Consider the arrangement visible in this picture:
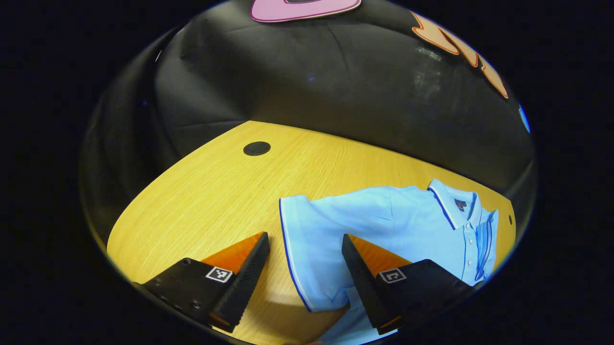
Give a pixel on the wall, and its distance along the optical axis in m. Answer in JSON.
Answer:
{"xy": [281, 83], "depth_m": 0.262}

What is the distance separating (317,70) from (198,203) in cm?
32.0

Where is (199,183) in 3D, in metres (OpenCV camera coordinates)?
(-0.169, 0.016, 0.196)

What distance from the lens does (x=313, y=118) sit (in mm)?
307

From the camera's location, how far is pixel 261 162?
244mm

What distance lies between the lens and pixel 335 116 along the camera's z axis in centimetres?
28.9

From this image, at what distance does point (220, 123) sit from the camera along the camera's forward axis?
0.367 meters

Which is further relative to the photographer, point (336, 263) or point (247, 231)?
point (247, 231)

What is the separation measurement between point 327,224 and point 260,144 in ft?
0.681

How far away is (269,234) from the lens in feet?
0.502

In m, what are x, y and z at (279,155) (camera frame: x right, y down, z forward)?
(-0.048, -0.037, 0.260)

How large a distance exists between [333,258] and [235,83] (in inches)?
16.75

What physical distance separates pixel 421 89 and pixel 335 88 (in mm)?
171

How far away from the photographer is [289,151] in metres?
0.270

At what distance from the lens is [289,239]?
0.140 m

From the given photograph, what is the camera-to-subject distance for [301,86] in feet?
0.847

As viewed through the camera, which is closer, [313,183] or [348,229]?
[348,229]

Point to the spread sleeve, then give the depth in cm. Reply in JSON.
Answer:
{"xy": [313, 239], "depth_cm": 14.4}

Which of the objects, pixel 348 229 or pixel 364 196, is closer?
pixel 348 229
